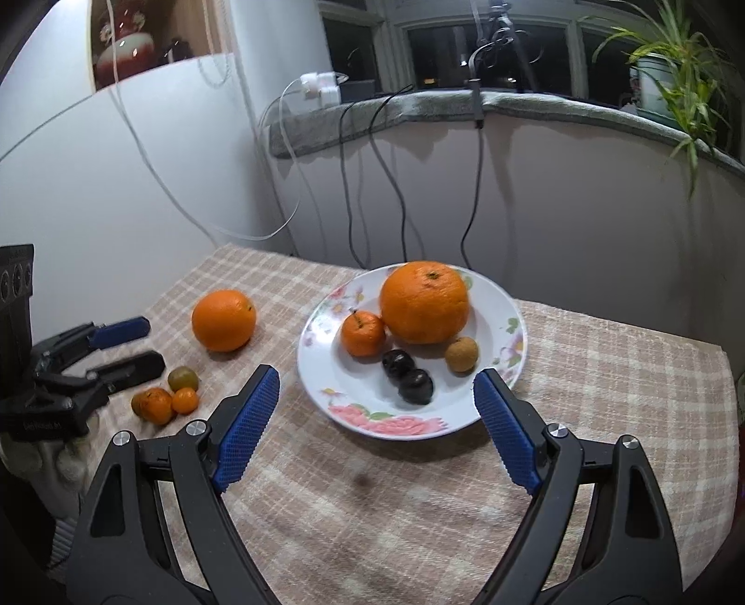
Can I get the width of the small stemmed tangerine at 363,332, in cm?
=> 3.7 centimeters
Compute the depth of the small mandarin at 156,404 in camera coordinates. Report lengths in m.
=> 0.195 meters
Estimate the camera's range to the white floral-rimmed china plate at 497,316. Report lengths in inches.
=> 8.6 inches
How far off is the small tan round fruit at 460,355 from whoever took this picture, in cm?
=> 19.9 centimeters
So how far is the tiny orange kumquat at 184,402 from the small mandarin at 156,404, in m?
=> 0.031 meters
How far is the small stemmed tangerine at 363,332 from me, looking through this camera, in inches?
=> 8.7 inches
